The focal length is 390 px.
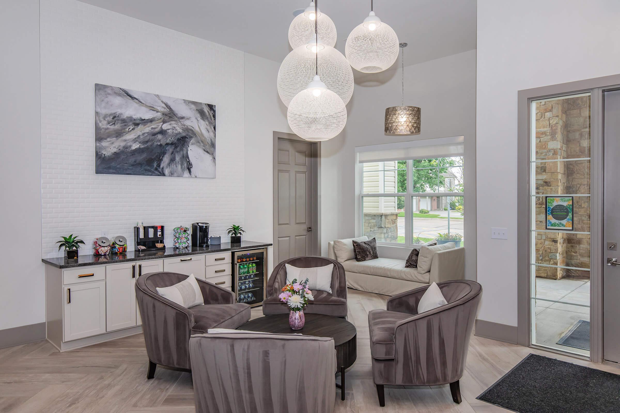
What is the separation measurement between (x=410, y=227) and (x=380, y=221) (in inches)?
22.4

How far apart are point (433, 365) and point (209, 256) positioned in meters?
2.83

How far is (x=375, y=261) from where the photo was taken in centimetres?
596

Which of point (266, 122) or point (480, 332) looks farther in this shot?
point (266, 122)

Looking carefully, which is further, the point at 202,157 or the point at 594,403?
the point at 202,157

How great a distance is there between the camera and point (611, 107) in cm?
330

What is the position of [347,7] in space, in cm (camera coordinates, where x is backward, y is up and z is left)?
(-423, 216, -40)

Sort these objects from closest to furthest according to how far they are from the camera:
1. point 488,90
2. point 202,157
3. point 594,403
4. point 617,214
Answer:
point 594,403 < point 617,214 < point 488,90 < point 202,157

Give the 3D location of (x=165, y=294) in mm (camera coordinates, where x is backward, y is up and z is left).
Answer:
(-3158, -713, 1171)

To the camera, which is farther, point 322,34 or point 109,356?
point 109,356

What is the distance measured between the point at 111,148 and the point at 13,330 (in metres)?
2.01

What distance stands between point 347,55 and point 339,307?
7.24ft

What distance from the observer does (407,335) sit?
260 centimetres

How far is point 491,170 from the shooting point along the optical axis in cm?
392

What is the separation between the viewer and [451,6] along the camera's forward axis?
163 inches

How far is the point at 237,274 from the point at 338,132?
9.04 ft

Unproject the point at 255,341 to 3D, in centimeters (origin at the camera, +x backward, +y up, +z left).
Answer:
(-173, -60, 24)

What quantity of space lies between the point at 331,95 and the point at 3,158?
321 cm

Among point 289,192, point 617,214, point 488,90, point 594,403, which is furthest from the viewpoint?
point 289,192

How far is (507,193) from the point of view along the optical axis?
3818mm

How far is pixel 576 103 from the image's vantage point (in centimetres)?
347

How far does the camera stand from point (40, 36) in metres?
3.83

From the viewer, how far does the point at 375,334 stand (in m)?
2.77
